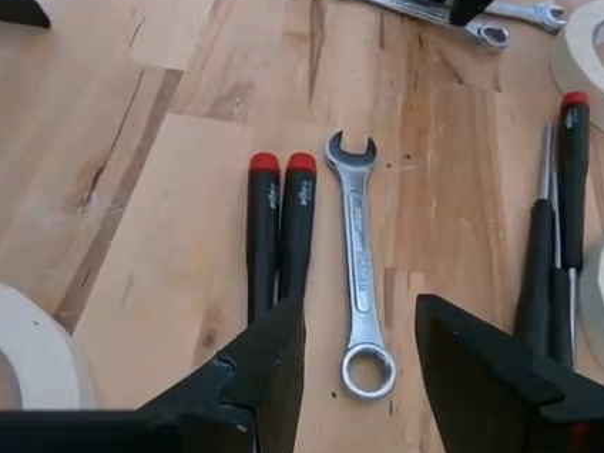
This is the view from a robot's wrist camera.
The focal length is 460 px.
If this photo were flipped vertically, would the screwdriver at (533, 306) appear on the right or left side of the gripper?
Right
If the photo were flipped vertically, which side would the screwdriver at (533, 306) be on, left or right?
Right
